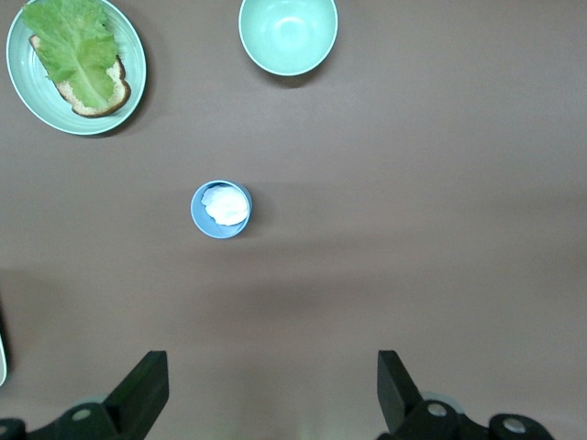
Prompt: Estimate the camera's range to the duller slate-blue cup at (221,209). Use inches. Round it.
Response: around 22in

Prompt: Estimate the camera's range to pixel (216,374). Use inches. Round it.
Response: around 25in

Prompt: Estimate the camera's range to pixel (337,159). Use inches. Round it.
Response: around 22in

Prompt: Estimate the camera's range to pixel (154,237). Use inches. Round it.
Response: around 23in

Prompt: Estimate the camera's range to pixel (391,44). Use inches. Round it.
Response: around 21in

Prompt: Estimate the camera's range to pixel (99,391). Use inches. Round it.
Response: around 25in

